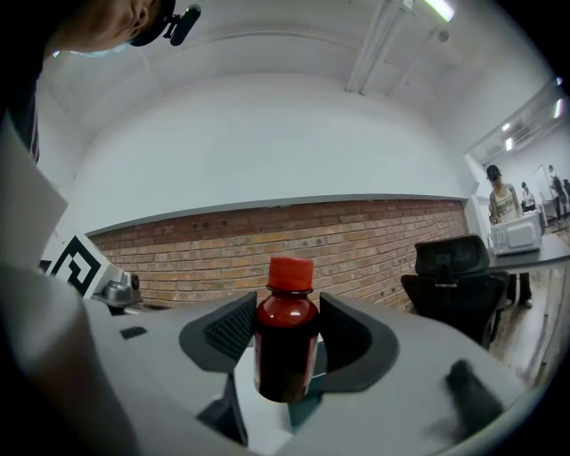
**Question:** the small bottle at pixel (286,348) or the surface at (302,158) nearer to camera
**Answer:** the small bottle at pixel (286,348)

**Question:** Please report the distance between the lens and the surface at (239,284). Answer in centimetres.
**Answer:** approx. 68.2 cm

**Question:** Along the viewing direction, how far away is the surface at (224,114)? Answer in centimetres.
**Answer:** approx. 79.2 cm

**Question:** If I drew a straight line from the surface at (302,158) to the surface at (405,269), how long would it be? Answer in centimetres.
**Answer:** approx. 107.6 cm

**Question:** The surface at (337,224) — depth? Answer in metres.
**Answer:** approx. 0.813 m

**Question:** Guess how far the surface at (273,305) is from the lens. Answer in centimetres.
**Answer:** approx. 9.4 cm

